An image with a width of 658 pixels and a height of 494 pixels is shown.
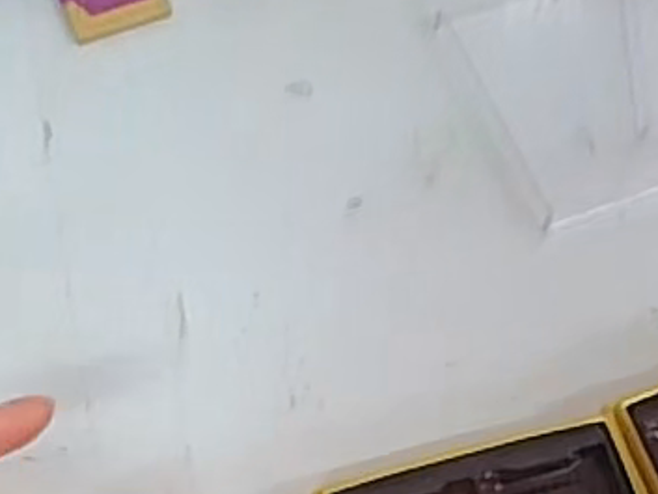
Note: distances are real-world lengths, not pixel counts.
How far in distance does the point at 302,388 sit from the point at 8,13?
19.3 cm

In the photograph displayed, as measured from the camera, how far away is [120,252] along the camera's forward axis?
40.4 centimetres

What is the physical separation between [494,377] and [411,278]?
0.046 meters

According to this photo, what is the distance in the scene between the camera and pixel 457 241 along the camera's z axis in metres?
0.408

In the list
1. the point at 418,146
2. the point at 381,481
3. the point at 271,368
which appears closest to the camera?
the point at 381,481

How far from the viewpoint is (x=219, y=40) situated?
17.45 inches

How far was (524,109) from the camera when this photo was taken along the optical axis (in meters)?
0.429

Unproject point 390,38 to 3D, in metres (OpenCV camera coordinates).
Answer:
(0.025, -0.084, 0.444)

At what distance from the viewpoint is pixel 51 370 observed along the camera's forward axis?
38.2cm

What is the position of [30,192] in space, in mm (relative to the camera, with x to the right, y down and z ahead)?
(-110, -20, 410)

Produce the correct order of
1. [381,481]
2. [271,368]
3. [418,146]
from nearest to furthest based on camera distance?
[381,481], [271,368], [418,146]

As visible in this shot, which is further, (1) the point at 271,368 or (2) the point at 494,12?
(2) the point at 494,12

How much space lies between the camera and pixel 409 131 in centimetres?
42.8

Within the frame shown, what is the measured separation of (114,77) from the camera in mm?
435

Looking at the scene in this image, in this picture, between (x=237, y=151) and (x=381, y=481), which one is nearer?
(x=381, y=481)

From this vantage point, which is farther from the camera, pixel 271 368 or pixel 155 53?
pixel 155 53

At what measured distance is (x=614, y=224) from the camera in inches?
16.30

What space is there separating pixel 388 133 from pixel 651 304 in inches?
4.61

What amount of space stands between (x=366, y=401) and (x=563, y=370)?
71 mm

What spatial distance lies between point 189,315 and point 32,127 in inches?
3.89

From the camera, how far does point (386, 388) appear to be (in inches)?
15.21

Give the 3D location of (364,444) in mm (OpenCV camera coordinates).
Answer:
(12, 66, 377)

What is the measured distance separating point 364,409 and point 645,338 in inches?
4.10
